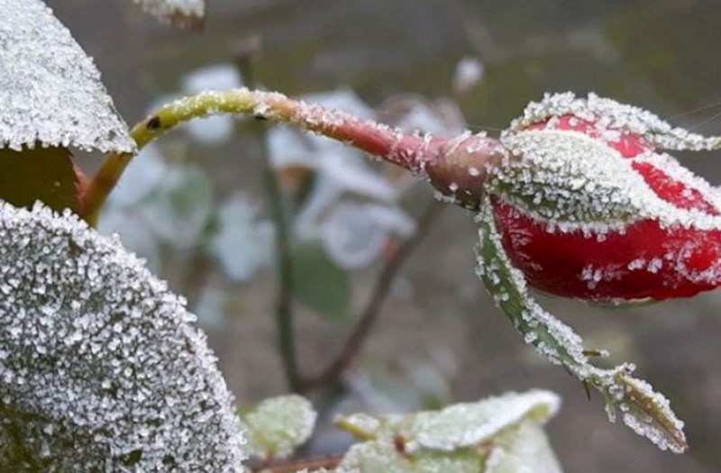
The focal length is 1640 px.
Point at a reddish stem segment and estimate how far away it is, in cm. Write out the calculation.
Position in the image: (334, 124)
Edges: (132, 131), (500, 153)
Size in the image = sqrt((500 - 132)^2 + (153 - 131)^2) = 369 px
Physical size: about 4.2 cm
Depth = focal length * physical size / size in the image = 1640 * 4.2 / 369 = 18.7 cm
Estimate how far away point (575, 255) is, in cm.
18.1
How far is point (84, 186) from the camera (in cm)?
19.6
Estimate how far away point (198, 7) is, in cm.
20.7
